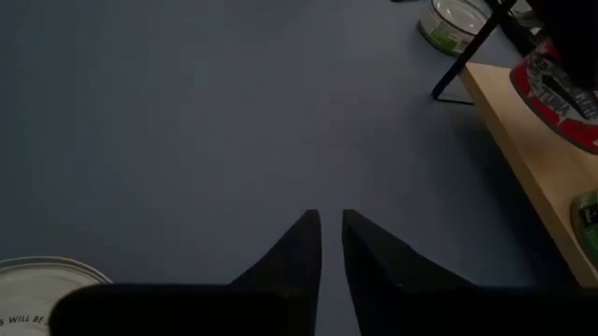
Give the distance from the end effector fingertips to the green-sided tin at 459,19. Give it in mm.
363

